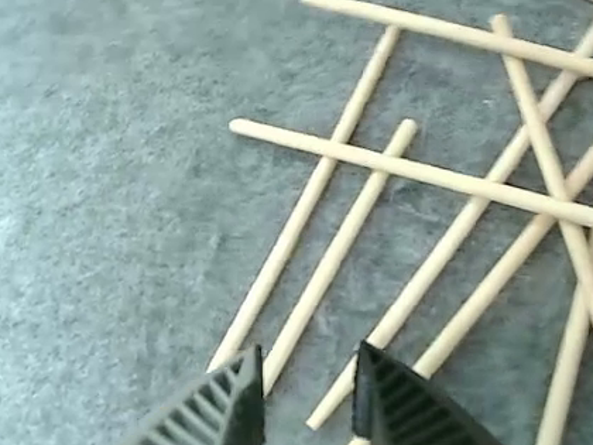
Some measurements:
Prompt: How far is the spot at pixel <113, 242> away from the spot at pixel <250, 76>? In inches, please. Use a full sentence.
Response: The actual distance between the spot at pixel <113, 242> and the spot at pixel <250, 76> is close to 3.3 in.

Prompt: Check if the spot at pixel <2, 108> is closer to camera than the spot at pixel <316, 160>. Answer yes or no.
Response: No.

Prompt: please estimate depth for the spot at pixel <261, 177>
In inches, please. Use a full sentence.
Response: The spot at pixel <261, 177> appears at a camera distance of 9.2 in.

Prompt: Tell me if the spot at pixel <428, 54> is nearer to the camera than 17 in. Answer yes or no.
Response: Yes.

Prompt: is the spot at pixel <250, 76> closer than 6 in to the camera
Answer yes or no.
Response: No.

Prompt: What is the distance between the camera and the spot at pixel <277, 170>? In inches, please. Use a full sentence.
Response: The distance between the lens and the spot at pixel <277, 170> is 9.2 in.

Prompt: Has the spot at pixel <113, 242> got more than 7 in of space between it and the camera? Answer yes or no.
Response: Yes.

